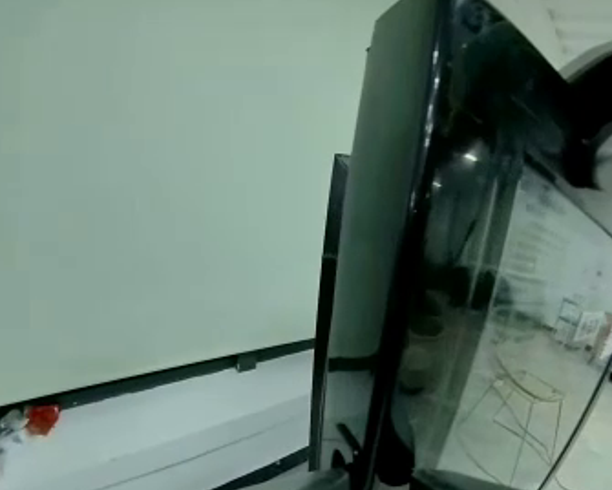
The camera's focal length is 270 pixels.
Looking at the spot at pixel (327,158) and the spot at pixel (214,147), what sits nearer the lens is the spot at pixel (214,147).
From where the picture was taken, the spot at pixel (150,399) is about 33.3 in away.
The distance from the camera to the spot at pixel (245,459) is 31.9 in.
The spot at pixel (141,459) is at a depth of 24.6 in.
